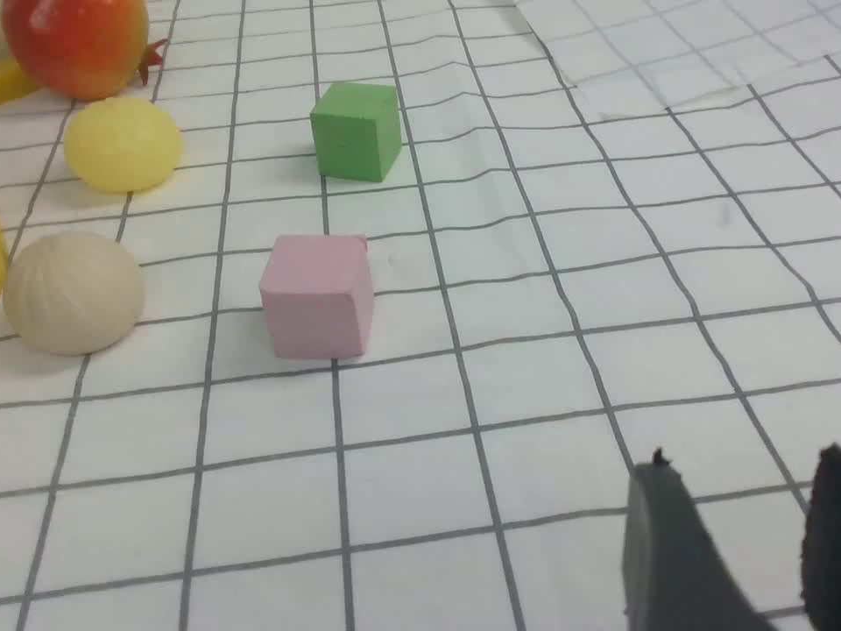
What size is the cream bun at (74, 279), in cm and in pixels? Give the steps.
True size: about 4.8 cm
Edge pixels: (74, 230), (74, 355)
Size in the image = 355 - 230 = 125 px
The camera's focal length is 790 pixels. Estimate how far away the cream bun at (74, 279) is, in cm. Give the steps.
Distance from the camera = focal length * true size / size in the image = 790 * 4.8 / 125 = 30.3 cm
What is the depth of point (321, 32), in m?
0.52
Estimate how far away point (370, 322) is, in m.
0.31
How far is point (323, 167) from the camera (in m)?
0.40
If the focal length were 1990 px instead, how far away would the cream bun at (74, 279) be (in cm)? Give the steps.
Distance from the camera = focal length * true size / size in the image = 1990 * 4.8 / 125 = 76.4 cm
